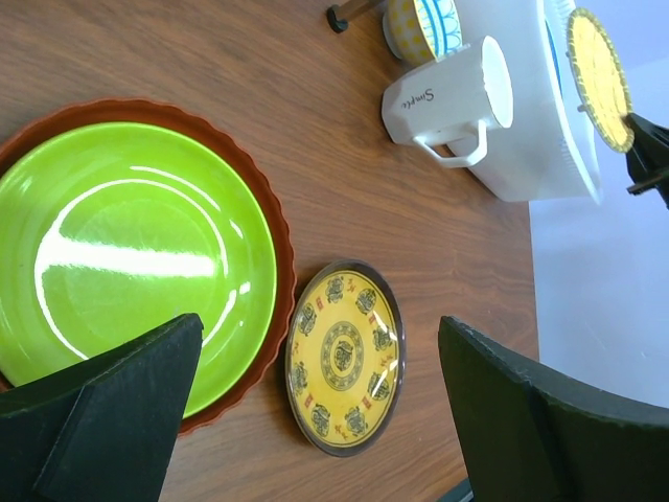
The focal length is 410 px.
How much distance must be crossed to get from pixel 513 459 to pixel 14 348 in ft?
0.597

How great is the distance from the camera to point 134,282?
0.209m

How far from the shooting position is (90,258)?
0.630ft

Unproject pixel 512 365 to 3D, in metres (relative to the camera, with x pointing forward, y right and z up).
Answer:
(0.094, 0.040, -0.026)

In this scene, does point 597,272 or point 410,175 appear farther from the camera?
point 597,272

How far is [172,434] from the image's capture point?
12.1cm

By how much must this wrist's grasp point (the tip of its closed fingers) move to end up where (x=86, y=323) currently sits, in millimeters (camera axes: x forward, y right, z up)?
(41, -111, -8)

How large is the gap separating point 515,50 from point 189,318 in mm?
450

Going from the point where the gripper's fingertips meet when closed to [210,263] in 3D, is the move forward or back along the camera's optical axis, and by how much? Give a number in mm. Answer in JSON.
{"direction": "forward", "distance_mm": 95}

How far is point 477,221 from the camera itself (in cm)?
61.0

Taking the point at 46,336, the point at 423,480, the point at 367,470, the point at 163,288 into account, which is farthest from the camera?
the point at 423,480

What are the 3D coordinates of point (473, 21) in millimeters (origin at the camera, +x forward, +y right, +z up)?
(474, 155, 274)

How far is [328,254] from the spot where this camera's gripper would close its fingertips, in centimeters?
18.9

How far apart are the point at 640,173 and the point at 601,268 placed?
0.327 metres

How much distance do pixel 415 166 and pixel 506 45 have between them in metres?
0.161

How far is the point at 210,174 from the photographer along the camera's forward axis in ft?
0.777

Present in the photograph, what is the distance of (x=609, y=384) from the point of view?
30.16 inches

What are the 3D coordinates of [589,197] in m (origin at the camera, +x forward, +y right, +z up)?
(0.560, 0.344, 0.079)

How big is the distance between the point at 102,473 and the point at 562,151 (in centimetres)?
50.4

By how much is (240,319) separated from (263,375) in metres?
0.050

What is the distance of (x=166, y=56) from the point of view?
0.239 meters

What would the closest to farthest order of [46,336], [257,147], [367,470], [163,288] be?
[46,336] → [163,288] → [257,147] → [367,470]

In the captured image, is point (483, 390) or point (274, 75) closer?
point (483, 390)

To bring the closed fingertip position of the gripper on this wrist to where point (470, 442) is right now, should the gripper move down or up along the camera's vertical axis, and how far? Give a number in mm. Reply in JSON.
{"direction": "down", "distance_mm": 27}

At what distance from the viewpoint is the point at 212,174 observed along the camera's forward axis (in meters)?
0.238

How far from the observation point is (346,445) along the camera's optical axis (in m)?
0.309

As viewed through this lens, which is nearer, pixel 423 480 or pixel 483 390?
pixel 483 390
